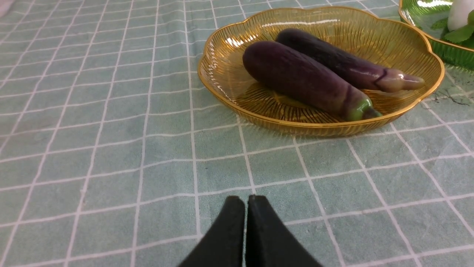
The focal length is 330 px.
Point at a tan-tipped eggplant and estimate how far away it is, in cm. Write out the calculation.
Position in the image: (340, 61)
Opposite edges: (276, 38), (406, 90)
Size in pixels = √((406 − 276)² + (90 − 38)²) = 140 px
True size ≈ 15.2 cm
Distance = focal length × true size / size in pixels = 330 × 15.2 / 140 = 35.8 cm
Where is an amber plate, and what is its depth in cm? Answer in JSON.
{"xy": [426, 40], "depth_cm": 36.1}
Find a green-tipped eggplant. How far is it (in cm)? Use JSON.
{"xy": [303, 80], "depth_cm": 33.3}
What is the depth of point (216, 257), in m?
0.077
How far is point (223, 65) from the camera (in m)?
0.401
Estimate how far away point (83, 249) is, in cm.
24.4
